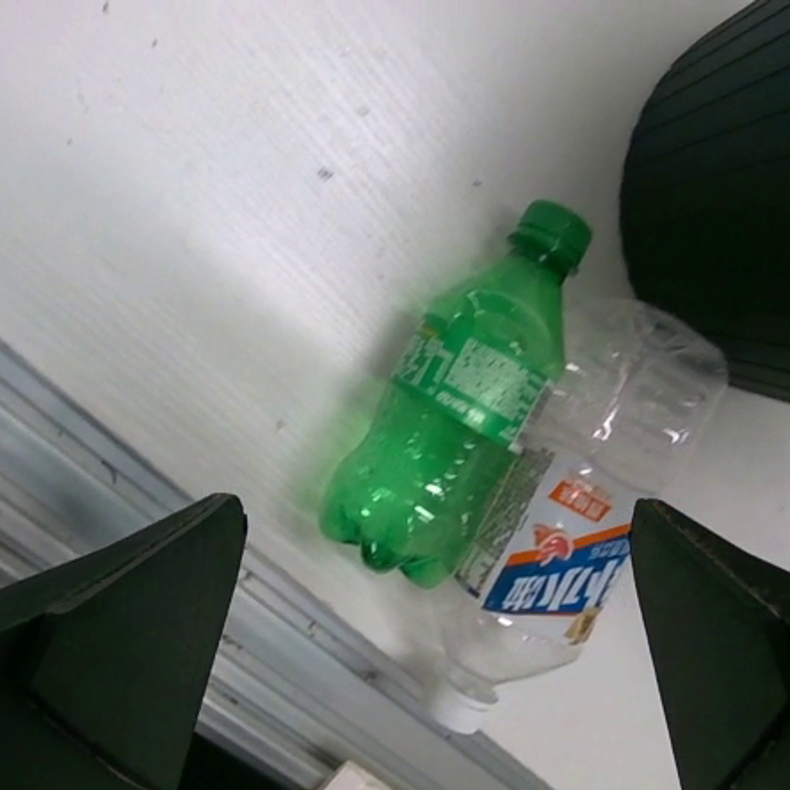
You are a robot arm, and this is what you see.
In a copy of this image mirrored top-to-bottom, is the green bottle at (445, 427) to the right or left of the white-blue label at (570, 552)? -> left
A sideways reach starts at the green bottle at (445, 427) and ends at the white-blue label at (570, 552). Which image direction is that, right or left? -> right
